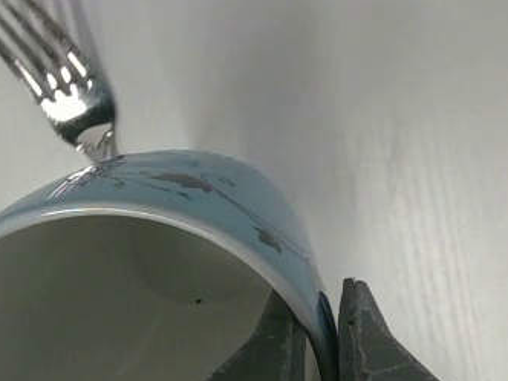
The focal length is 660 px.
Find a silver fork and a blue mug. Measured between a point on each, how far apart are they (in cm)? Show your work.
Silver fork: pixel (40, 54), depth ~ 24.4 cm
Blue mug: pixel (133, 260), depth ~ 19.3 cm
Difference in the image plane ~ 8.8 cm
Depth difference = 24.4 - 19.3 = 5.1 cm
Distance = sqrt(difference in the image plane**2 + depth difference**2) = sqrt(8.8**2 + 5.1**2) = 10.2 cm
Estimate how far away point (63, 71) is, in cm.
24.4
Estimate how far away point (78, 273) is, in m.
0.166
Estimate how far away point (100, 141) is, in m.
0.251
